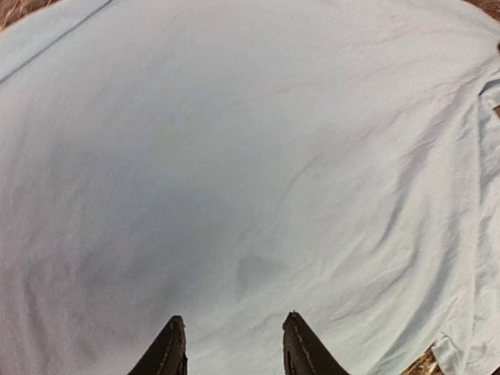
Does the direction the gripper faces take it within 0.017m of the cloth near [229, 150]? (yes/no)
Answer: No.
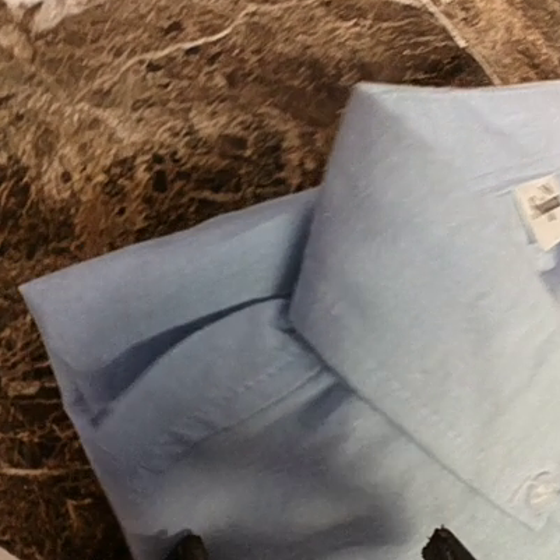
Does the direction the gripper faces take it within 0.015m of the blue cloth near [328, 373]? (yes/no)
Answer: No.
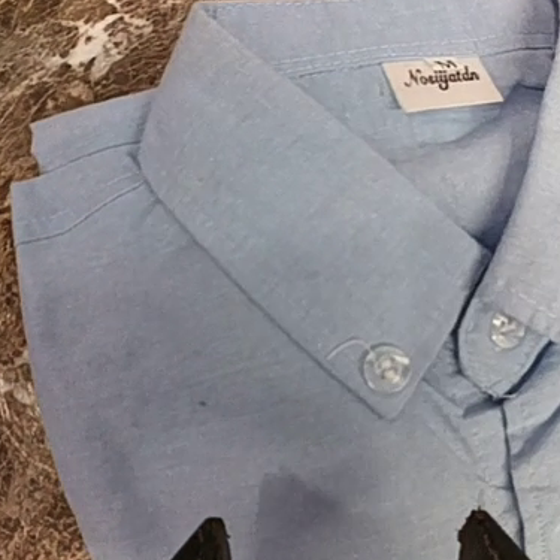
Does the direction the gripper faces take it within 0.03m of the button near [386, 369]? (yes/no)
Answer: Yes.
